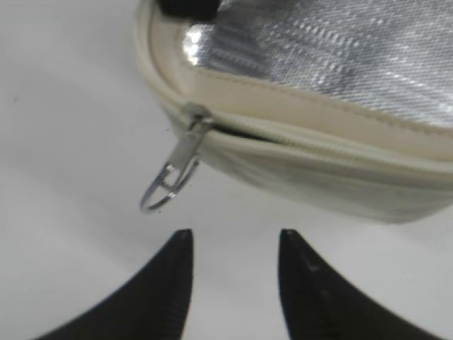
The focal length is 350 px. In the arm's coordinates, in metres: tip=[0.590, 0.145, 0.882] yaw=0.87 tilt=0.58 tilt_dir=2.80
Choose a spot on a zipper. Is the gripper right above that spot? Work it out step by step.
Zipper: pixel (296, 137)
Spot straight below the gripper: (271, 240)
Offset right in the picture ≈ 0.022 m
Offset up in the picture ≈ 0.039 m
Picture right, in the arm's axes = (cos(yaw), sin(yaw)) = (cos(0.87), sin(0.87)) = (0.645, 0.764)
Picture up, in the arm's axes = (-sin(yaw), cos(yaw)) = (-0.764, 0.645)
Move = offset right * picture right + offset up * picture up = 0.022 * (0.645, 0.764) + 0.039 * (-0.764, 0.645) = (-0.016, 0.042) m
New position = tip + move = (0.590, 0.145) + (-0.016, 0.042) = (0.574, 0.187) m
Length of the move = sqrt((-0.016)^2 + 0.042^2) = 0.045 m
Lined up (within 0.02 m)? 0.045 >= 0.02, so no
